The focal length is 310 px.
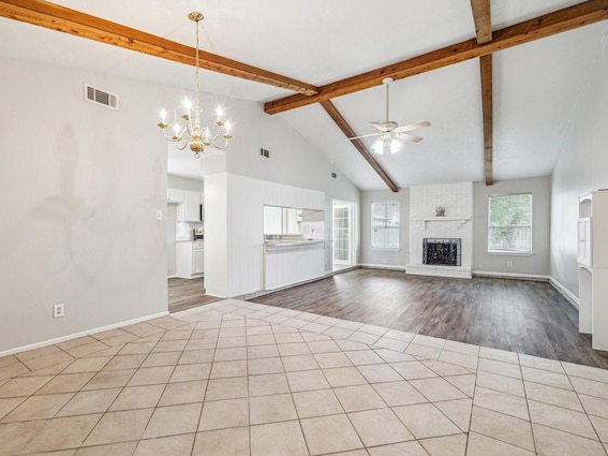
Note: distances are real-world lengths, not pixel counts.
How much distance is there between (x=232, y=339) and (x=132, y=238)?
178 centimetres

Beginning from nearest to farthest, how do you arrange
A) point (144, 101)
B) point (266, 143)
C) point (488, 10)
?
1. point (488, 10)
2. point (144, 101)
3. point (266, 143)

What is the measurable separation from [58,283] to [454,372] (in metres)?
3.90

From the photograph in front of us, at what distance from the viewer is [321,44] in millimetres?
3601

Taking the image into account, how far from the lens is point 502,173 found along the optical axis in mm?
7409

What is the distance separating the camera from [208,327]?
144 inches

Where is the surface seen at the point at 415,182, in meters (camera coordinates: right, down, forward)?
(3.02, -1.22, 8.46)

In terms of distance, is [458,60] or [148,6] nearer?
[148,6]

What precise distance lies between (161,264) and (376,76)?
4037mm

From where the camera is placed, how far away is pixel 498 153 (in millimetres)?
6583

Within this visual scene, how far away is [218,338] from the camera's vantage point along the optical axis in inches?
131

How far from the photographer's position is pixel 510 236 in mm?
7719

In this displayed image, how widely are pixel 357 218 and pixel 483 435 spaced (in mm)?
7691

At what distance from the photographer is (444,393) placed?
90.6 inches

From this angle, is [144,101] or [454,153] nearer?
[144,101]

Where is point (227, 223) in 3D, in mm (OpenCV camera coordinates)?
(-1244, -68, 4948)

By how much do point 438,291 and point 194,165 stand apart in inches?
212

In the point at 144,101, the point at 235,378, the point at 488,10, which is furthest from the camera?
the point at 144,101

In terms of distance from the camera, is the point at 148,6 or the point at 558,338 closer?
the point at 148,6

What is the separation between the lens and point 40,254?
2.97 metres

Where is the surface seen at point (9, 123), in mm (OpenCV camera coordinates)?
(-2760, -972, 2776)

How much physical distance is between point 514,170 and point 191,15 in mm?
7330

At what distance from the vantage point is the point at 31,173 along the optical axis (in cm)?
291
